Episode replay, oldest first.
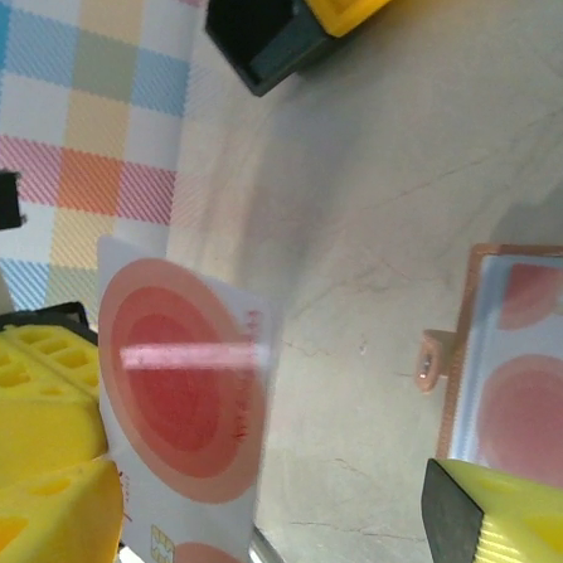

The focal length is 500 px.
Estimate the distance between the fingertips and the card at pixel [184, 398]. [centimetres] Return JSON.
{"value_cm": 2.5}
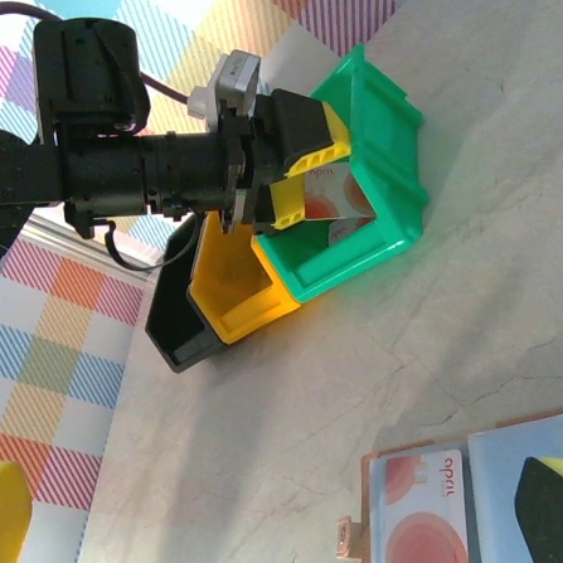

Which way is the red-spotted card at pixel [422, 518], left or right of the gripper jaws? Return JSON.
{"value": "right"}
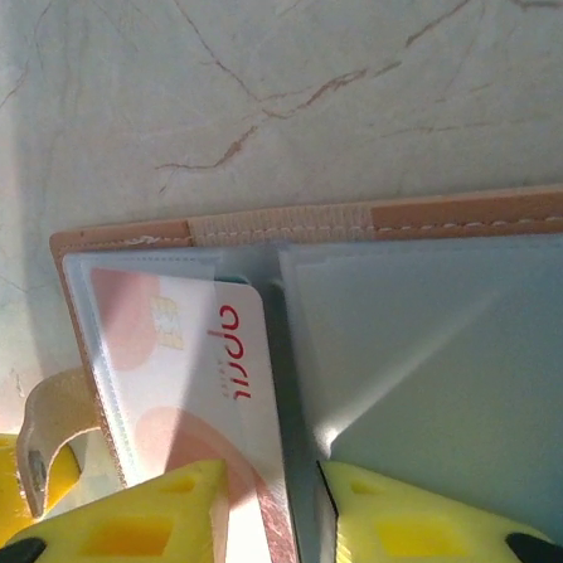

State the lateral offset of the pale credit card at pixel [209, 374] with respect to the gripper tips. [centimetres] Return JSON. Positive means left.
{"left_cm": 1.3}
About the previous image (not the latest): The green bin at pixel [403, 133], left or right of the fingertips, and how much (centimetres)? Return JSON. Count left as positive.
{"left_cm": -11.1}
